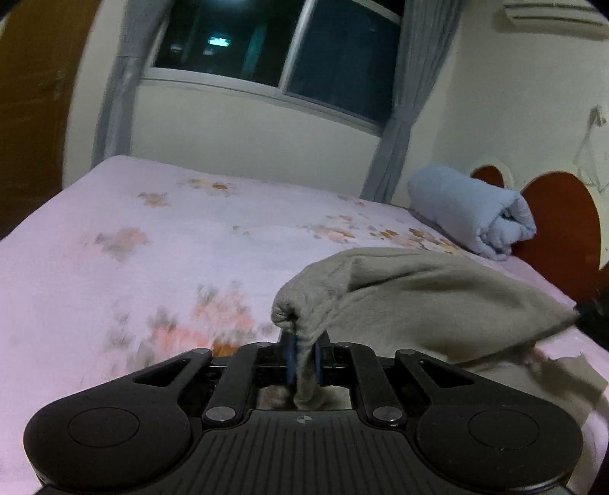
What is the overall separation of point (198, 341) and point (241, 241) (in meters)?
0.290

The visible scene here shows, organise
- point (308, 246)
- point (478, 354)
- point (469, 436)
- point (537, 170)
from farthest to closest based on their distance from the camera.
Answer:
point (537, 170) → point (308, 246) → point (478, 354) → point (469, 436)

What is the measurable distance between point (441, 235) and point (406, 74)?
1.162 m

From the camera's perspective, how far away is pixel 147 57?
42.32 inches

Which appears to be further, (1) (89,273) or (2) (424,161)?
(2) (424,161)

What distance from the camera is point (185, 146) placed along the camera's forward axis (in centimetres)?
137.1

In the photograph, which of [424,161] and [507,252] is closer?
[507,252]

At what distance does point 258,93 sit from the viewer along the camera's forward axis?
4.658ft

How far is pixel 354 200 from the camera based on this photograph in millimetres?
1288

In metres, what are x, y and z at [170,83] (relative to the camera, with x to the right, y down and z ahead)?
(-0.729, -0.980, 1.193)

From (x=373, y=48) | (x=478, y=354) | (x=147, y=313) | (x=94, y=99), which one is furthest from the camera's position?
(x=373, y=48)

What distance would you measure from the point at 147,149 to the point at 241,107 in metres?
0.568

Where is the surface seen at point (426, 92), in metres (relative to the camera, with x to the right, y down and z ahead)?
(0.859, -1.204, 1.611)

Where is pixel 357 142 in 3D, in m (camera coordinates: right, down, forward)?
(0.345, -0.798, 1.740)

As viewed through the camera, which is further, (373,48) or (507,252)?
(373,48)

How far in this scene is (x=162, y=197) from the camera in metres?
0.672

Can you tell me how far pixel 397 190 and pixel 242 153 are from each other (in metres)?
1.083

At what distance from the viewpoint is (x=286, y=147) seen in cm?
158.5

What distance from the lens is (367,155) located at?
1808 mm

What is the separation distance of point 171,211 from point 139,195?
0.135m

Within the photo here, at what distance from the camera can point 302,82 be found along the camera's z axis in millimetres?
1493

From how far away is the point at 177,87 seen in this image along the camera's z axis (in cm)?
121.2

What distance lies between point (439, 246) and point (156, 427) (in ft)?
3.496
